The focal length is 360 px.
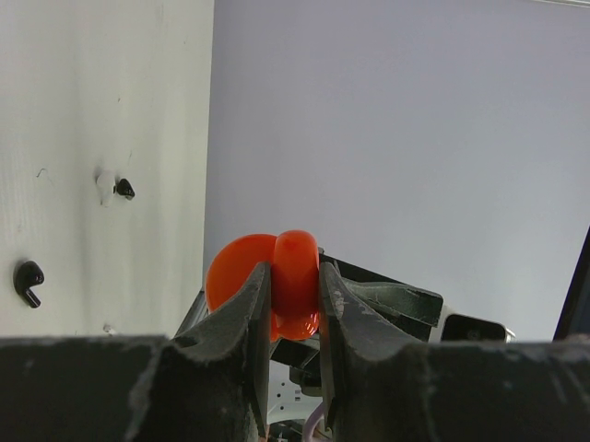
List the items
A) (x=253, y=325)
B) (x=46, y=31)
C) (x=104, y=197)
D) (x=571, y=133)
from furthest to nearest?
(x=571, y=133)
(x=104, y=197)
(x=46, y=31)
(x=253, y=325)

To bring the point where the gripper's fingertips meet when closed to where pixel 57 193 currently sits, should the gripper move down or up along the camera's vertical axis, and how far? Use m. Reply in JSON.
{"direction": "up", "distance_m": 0.038}

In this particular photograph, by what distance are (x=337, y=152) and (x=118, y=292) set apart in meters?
0.552

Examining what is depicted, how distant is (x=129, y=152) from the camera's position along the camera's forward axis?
1.179ft

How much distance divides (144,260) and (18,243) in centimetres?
21.8

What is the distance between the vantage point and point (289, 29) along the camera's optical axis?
28.60 inches

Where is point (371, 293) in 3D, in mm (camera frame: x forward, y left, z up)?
(205, -40, -42)

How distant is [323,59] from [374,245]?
42.7cm

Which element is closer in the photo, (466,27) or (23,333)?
(23,333)

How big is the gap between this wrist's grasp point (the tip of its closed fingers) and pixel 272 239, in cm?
2.2

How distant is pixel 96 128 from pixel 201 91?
0.362m

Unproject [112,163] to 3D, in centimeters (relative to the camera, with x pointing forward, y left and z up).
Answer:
(32.3, 17.1, 5.1)

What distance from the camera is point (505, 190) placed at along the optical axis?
2.700ft

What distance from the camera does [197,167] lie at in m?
0.650

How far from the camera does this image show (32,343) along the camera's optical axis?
0.110ft

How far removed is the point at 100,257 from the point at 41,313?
0.084 metres

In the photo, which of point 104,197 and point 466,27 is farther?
point 466,27

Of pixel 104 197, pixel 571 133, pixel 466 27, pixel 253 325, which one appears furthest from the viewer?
pixel 571 133

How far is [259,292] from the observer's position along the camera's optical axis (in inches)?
4.17

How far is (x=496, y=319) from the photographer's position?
910 millimetres

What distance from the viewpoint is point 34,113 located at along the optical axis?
218 mm

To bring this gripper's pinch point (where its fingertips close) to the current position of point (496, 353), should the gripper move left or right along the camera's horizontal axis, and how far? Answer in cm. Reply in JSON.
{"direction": "right", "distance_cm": 2.1}

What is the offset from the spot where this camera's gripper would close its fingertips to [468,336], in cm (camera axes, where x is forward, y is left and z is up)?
(9.6, -11.8, -6.1)

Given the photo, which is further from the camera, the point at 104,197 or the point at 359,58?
the point at 359,58

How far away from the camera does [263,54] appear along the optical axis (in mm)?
737

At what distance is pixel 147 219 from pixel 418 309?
330 mm

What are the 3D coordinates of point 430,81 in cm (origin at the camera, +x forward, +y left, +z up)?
(75.8, -27.6, 29.5)
